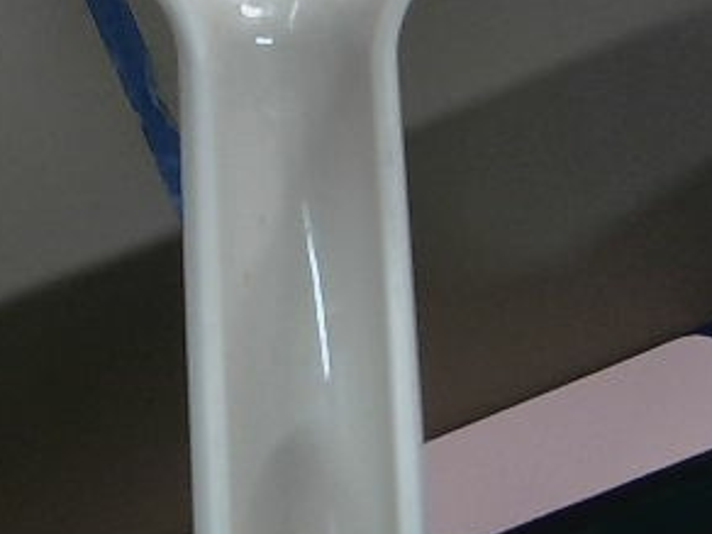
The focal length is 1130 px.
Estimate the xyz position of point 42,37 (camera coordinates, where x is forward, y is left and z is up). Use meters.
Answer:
(0.293, 0.083, 0.061)

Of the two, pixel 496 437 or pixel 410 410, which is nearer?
pixel 410 410

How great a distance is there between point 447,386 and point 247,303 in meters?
0.177

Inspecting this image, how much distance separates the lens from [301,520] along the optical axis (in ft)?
0.491

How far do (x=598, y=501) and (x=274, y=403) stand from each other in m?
0.096

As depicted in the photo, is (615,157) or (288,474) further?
(615,157)

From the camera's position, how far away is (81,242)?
0.302m

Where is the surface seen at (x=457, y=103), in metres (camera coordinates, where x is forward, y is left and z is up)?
(0.309, -0.027, 0.044)

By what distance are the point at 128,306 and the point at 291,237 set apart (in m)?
0.163

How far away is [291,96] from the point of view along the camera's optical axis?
0.155 meters

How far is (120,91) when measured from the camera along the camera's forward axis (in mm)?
297

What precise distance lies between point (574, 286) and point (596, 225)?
0.018 m

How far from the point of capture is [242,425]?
0.492 feet

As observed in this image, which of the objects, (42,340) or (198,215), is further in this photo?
(42,340)

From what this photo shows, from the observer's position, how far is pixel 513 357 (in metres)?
0.322

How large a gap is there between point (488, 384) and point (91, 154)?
0.127m

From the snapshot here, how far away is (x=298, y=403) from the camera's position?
0.498 ft

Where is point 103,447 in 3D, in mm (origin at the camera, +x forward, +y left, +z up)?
(312, 70, -50)

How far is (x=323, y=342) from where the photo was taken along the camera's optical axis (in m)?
0.153

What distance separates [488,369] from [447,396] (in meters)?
0.014

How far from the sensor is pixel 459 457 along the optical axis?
0.997 feet
